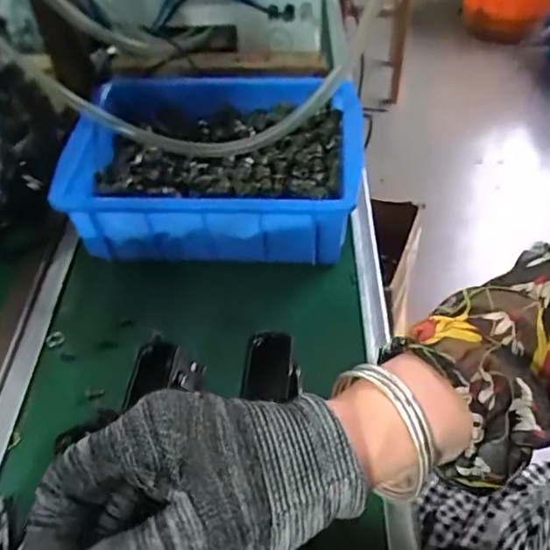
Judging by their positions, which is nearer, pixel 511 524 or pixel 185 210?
pixel 511 524

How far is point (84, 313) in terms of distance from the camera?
17.42 inches

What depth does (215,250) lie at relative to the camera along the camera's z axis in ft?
1.54

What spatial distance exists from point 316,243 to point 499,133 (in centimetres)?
124.6

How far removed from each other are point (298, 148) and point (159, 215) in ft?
0.47

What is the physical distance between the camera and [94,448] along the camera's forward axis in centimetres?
20.4

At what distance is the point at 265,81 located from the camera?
0.56 metres

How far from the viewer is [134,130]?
0.51m

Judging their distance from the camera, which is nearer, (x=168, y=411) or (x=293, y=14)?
(x=168, y=411)

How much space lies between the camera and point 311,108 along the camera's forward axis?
0.50m

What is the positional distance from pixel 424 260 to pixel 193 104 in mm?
829

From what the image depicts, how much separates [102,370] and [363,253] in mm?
231

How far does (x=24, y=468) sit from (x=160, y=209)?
8.08 inches

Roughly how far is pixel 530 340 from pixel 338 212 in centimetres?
18.0

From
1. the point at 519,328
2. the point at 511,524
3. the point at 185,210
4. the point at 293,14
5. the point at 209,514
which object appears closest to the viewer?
the point at 209,514

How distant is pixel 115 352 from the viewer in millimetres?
415

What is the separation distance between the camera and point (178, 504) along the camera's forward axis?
201mm

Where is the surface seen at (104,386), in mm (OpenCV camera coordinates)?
(-124, 81, 400)

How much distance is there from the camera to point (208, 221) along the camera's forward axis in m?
0.43

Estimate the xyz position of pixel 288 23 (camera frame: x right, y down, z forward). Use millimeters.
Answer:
(16, -288, 627)

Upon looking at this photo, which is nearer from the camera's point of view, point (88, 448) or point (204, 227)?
point (88, 448)

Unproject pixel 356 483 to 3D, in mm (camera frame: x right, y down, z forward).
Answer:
(31, 79, 208)

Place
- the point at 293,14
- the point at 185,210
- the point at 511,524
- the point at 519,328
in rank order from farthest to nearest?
the point at 293,14
the point at 185,210
the point at 511,524
the point at 519,328
